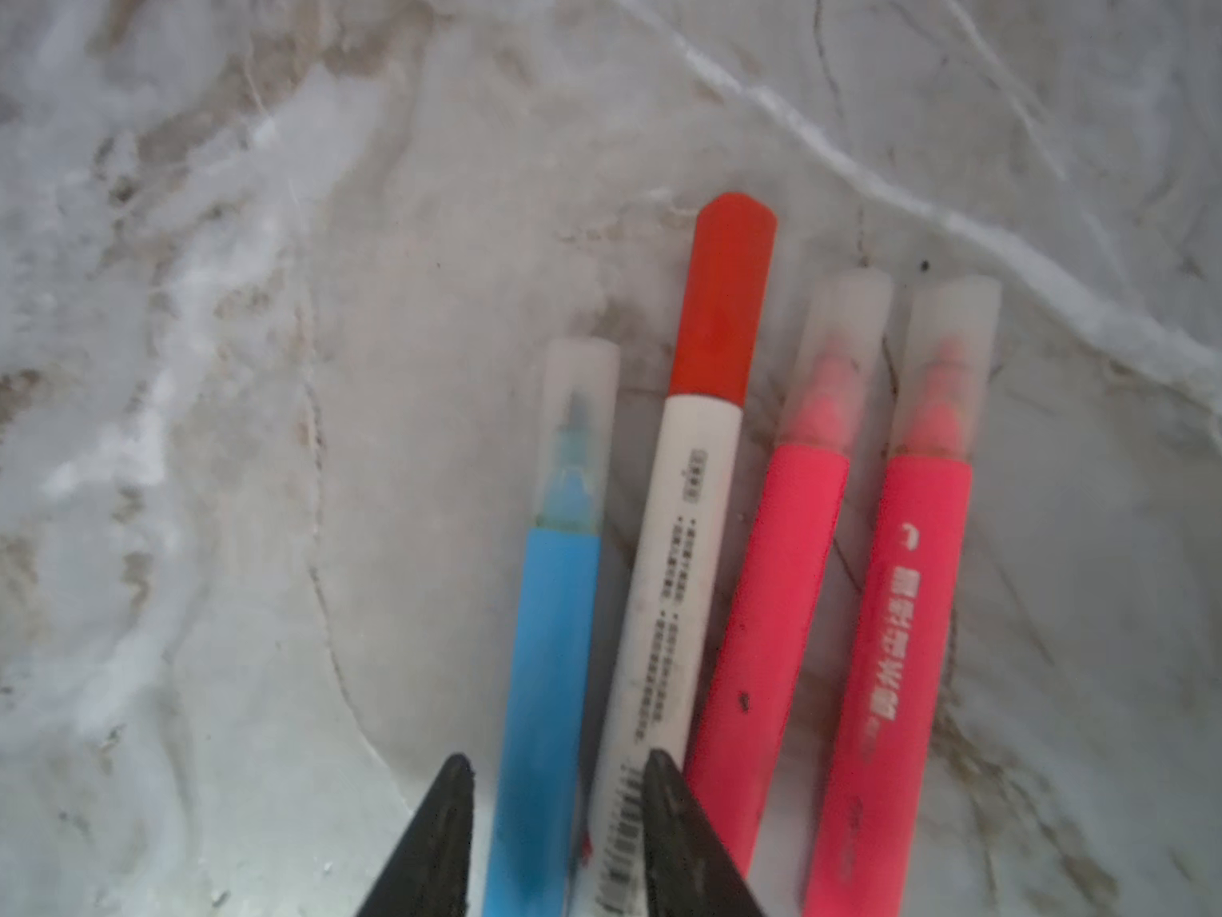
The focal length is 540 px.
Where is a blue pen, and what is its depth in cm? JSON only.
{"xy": [539, 767], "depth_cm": 10.0}
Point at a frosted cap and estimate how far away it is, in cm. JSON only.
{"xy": [582, 357], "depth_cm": 11.6}
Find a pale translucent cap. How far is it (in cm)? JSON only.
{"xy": [955, 311], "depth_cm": 11.2}
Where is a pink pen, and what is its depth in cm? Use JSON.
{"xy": [859, 864], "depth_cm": 10.2}
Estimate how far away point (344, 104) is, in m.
0.120
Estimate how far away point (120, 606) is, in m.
0.112
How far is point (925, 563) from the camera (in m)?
0.106
